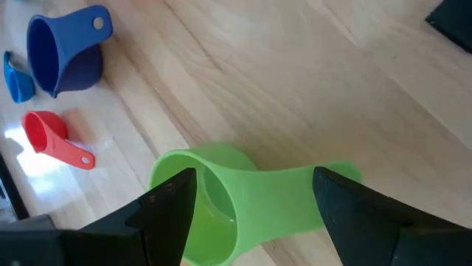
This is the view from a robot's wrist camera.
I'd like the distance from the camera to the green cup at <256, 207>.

In this image, the depth of the green cup at <256, 207> is roughly 13.1 centimetres.

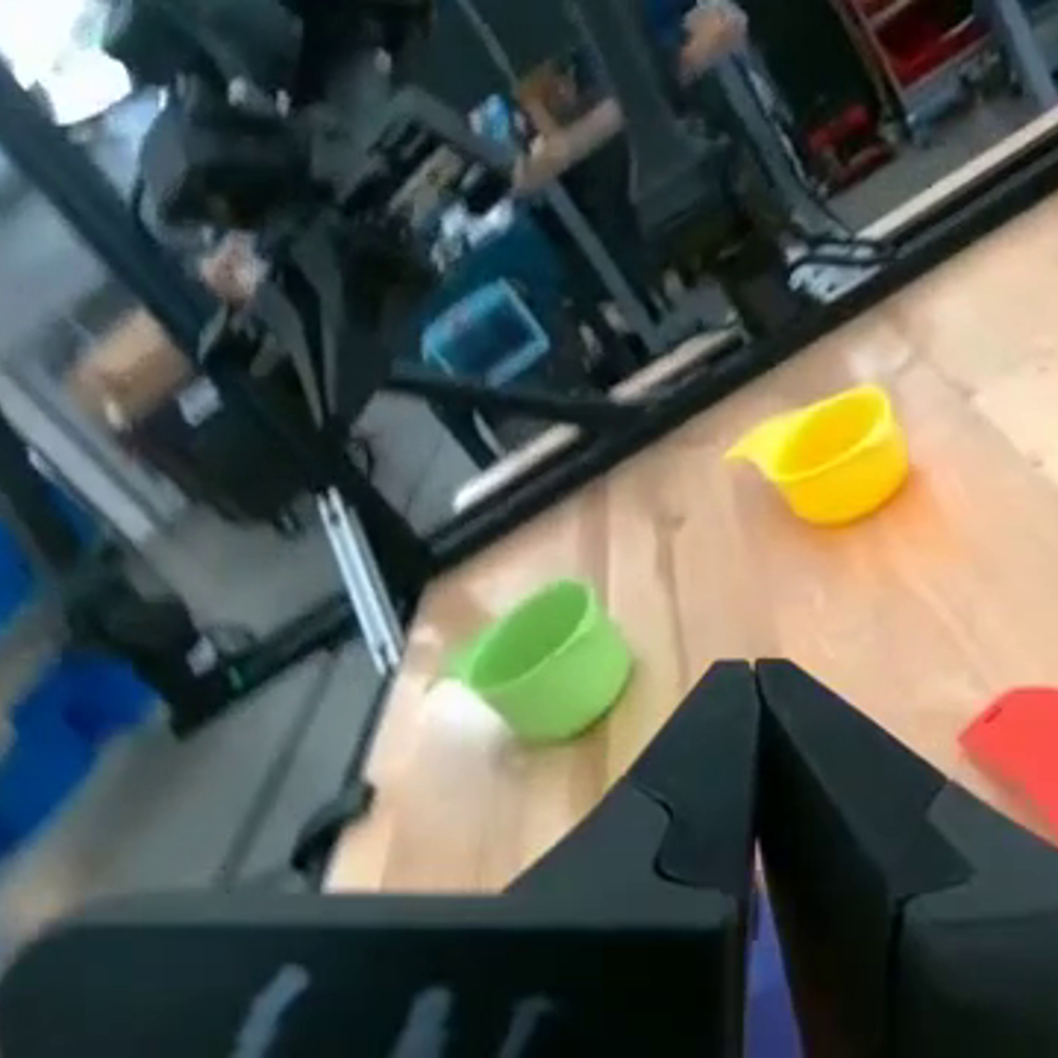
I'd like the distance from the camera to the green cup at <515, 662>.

In this image, the depth of the green cup at <515, 662> is roughly 49.4 centimetres.

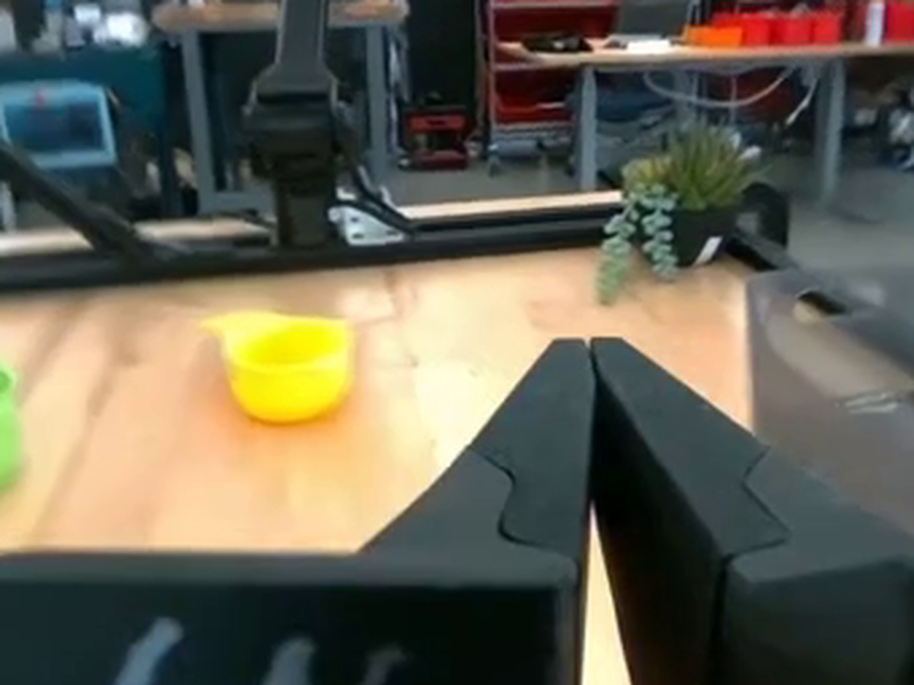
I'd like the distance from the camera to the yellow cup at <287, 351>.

In this image, the depth of the yellow cup at <287, 351> is roughly 51.4 centimetres.

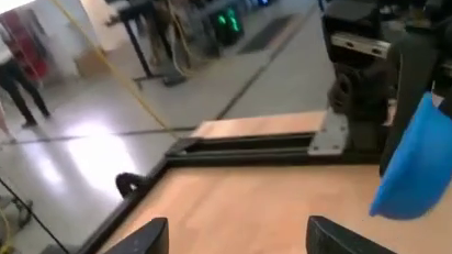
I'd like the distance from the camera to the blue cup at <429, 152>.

In this image, the depth of the blue cup at <429, 152> is roughly 14.2 centimetres.

